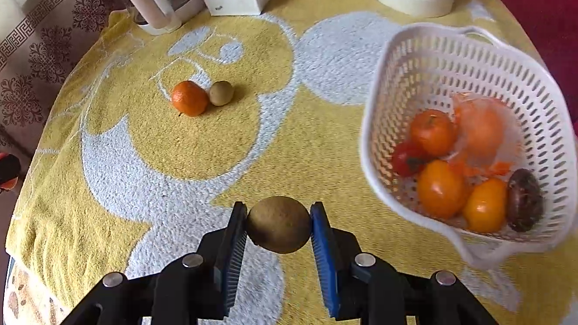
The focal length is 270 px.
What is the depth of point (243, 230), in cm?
10.7
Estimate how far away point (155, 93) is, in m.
0.322
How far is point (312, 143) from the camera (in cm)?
23.1
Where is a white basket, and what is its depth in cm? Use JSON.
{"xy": [427, 63], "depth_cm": 19.8}
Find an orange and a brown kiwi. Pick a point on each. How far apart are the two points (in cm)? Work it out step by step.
Orange: pixel (190, 100), depth: about 25.9 cm
Brown kiwi: pixel (278, 224), depth: about 10.6 cm
Offset across the image: about 11.5 cm
Depth offset = 25.9 - 10.6 = 15.3 cm
Straight-line distance = sqrt(offset across the image^2 + depth offset^2) = sqrt(11.5^2 + 15.3^2) = 19.1 cm
